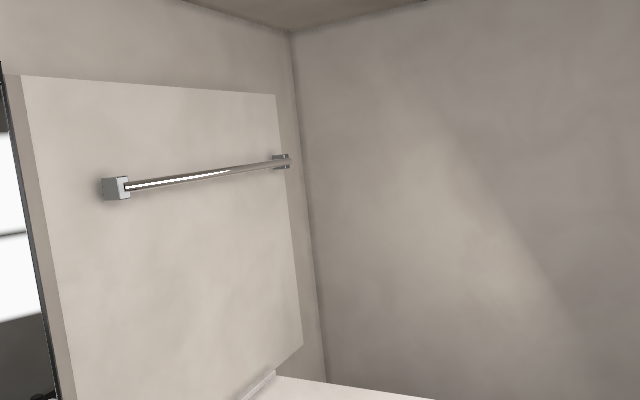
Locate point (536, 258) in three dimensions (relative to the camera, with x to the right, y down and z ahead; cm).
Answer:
(106.7, 28.8, 234.5)

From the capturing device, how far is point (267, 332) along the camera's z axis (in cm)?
222.1

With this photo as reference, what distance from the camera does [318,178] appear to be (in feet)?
9.255

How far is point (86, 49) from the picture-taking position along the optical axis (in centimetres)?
158.2

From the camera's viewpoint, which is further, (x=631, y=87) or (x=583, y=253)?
(x=583, y=253)

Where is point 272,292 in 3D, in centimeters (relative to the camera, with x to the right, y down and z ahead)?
(-22.7, 44.1, 227.2)

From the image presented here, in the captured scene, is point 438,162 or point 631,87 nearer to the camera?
point 631,87

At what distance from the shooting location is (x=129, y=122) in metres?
1.561

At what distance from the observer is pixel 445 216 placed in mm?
2516

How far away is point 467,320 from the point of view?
8.363 ft

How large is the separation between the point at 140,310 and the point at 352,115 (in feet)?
5.181

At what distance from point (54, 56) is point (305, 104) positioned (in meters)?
1.504

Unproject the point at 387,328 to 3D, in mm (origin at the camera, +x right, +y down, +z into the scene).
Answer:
(393, 748, 2769)

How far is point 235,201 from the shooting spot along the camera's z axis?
80.52 inches

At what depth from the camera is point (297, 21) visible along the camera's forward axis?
2531 millimetres

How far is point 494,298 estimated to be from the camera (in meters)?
2.467

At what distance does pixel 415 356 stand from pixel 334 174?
3.741 feet

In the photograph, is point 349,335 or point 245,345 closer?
point 245,345

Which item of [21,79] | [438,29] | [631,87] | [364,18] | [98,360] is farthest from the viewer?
[364,18]

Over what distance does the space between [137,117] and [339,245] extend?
1533mm

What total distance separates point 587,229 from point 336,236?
1.302 m

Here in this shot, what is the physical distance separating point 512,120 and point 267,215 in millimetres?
1265

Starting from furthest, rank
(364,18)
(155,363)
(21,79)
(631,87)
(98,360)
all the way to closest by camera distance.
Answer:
(364,18) → (631,87) → (155,363) → (98,360) → (21,79)
